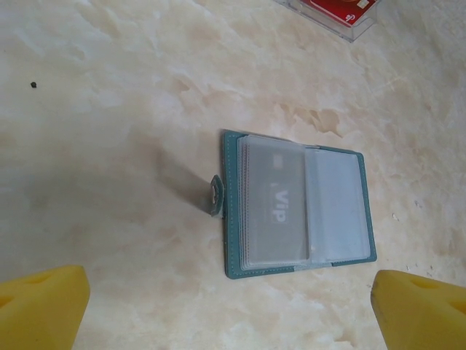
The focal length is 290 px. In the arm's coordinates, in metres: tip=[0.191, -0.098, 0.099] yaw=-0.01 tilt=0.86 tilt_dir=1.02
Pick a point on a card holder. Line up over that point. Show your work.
Card holder: at (298, 208)
Going straight down, the gripper lands at: (151, 267)
Error right in the image ~ 0.109 m
Error up in the image ~ 0.043 m
Image right, in the arm's axes = (cos(yaw), sin(yaw)) = (cos(-0.01), sin(-0.01)) = (1.000, -0.010)
Image up, in the arm's axes = (-sin(yaw), cos(yaw)) = (0.010, 1.000)
Move = error right * image right + error up * image up = 0.109 * (1.000, -0.010) + 0.043 * (0.010, 1.000) = (0.109, 0.042) m
Target = tip + move = (0.191, -0.098) + (0.109, 0.042) = (0.300, -0.056) m
Length of the move = sqrt(0.109**2 + 0.042**2) = 0.117 m
Lined up before moving (within 0.02 m)? 0.117 >= 0.02, so no
